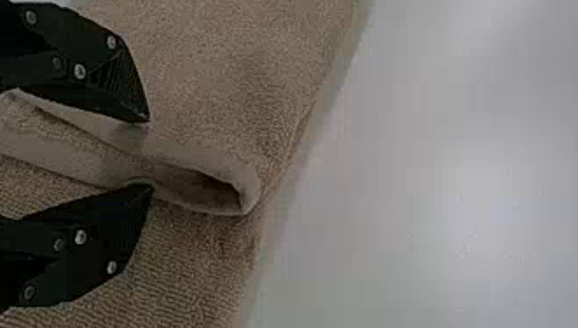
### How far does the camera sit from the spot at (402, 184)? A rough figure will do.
0.27 m.

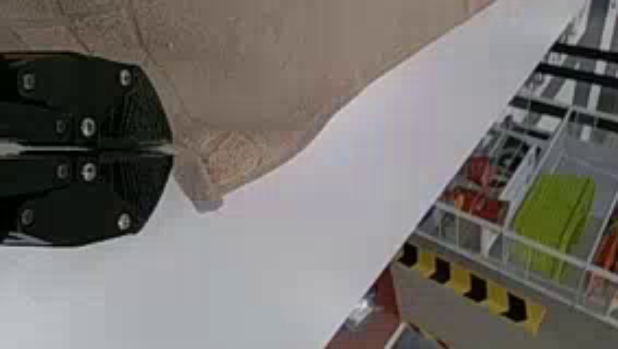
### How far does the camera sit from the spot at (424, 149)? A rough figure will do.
0.53 m.

